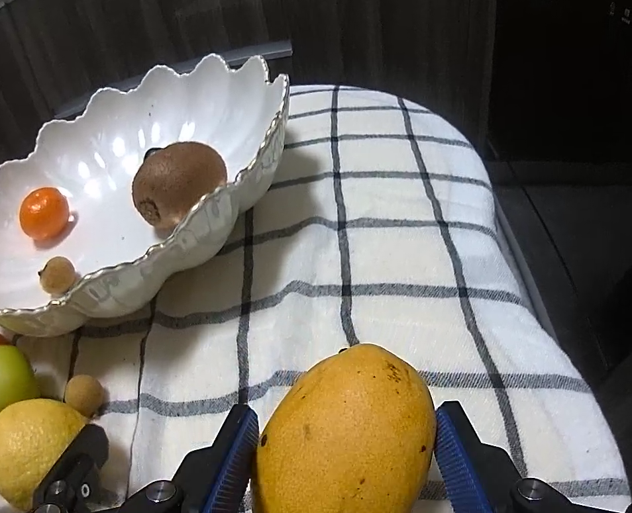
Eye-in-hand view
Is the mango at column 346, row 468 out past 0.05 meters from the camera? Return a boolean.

True

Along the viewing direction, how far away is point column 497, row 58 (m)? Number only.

0.689

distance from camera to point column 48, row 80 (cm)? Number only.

74.5

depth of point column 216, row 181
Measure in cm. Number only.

25.0

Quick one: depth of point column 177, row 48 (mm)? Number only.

741

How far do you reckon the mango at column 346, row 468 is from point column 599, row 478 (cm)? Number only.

12.5

